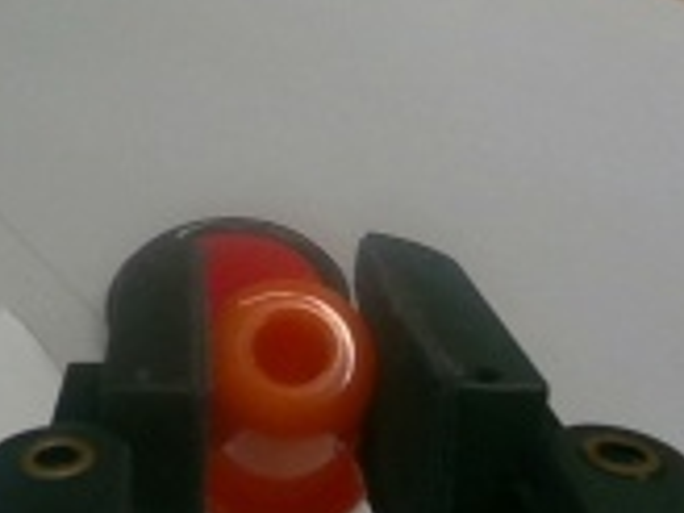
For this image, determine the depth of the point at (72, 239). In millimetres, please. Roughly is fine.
290
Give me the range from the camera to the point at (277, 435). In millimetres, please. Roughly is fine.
88
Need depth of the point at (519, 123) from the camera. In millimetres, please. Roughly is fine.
348
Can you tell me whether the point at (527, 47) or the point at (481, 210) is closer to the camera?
point at (481, 210)
